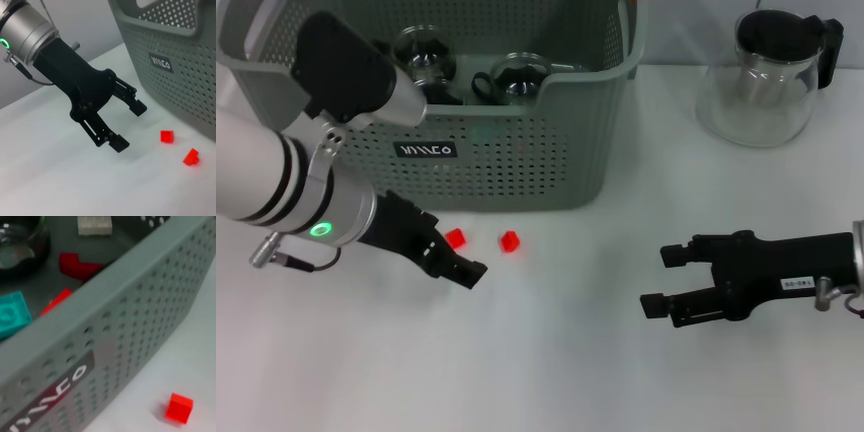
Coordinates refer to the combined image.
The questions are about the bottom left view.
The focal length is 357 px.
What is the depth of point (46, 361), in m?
0.129
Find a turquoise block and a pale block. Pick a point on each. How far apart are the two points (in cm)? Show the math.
Turquoise block: at (6, 315), depth ≈ 27.5 cm
Pale block: at (95, 225), depth ≈ 33.6 cm
Offset across the image ≈ 10.6 cm
Depth offset = 33.6 - 27.5 = 6.1 cm
Distance = sqrt(offset across the image^2 + depth offset^2) = sqrt(10.6^2 + 6.1^2) = 12.2 cm
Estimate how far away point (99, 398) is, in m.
0.211
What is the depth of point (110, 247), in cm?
33.9
